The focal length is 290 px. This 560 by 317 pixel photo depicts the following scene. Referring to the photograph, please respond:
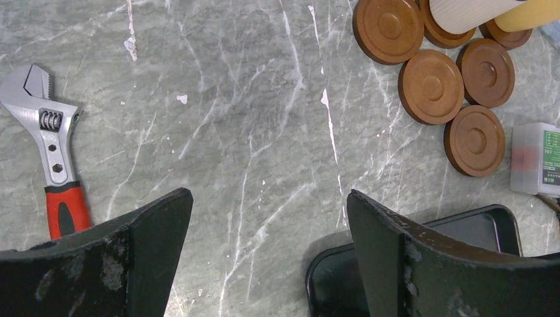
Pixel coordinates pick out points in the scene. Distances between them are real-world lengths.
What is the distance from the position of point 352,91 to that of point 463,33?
209mm

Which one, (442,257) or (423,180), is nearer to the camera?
(442,257)

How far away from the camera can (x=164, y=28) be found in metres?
0.327

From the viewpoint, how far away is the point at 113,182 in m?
0.306

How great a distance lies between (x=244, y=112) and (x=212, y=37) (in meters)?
0.097

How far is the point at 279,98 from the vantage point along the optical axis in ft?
1.179

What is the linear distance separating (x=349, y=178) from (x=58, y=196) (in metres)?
0.328

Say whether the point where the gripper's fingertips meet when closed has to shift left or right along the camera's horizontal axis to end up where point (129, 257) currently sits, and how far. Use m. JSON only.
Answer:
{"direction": "left", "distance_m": 0.040}

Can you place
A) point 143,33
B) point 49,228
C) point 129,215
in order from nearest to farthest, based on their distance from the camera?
point 129,215
point 49,228
point 143,33

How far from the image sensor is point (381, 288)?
10.2cm

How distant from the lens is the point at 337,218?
0.373m

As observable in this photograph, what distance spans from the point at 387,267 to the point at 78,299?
8.8 cm

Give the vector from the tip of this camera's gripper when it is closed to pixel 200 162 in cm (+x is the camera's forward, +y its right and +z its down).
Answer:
(18.2, -8.5, -1.5)

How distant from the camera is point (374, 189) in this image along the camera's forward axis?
389mm

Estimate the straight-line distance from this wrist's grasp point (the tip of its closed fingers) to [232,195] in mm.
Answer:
197

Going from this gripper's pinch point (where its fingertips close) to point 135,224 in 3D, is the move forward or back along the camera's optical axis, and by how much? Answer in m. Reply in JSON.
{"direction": "back", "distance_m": 0.058}

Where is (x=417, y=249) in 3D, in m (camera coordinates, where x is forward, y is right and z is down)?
(0.077, 0.038, 0.024)

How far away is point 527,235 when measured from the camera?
1.514 ft

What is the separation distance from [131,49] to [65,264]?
31.9cm

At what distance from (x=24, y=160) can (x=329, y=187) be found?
1.106 ft

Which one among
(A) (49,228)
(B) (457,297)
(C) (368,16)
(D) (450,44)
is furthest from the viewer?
(D) (450,44)

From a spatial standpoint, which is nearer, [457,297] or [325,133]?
[457,297]

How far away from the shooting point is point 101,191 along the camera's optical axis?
11.90 inches

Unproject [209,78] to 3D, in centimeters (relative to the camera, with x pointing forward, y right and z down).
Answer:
(33.8, -8.3, -9.7)

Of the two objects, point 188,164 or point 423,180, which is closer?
point 188,164

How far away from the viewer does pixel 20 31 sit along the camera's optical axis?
289mm

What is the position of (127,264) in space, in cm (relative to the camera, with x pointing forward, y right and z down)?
(8.5, -4.6, 3.1)
